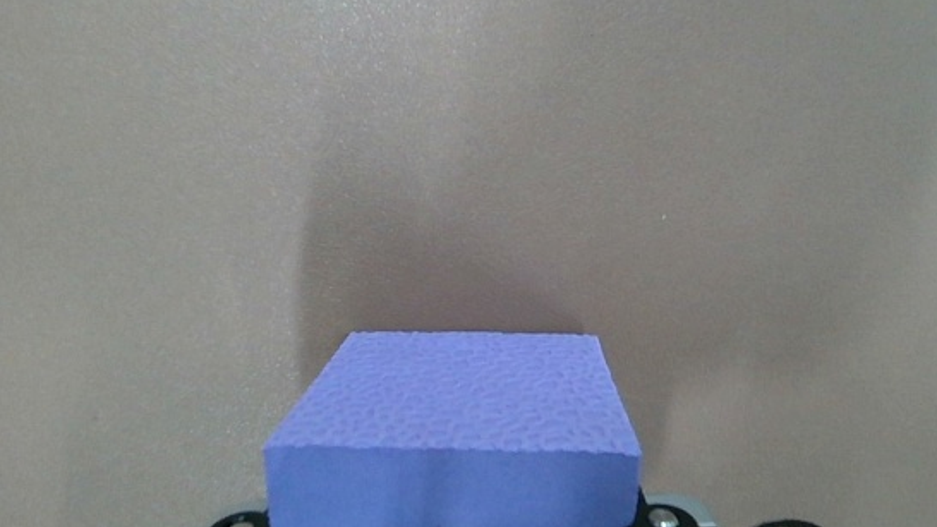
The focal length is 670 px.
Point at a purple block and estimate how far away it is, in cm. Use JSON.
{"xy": [452, 471], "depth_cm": 10.4}
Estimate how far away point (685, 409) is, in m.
0.170
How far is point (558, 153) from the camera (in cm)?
16.1
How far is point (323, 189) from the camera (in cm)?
16.1
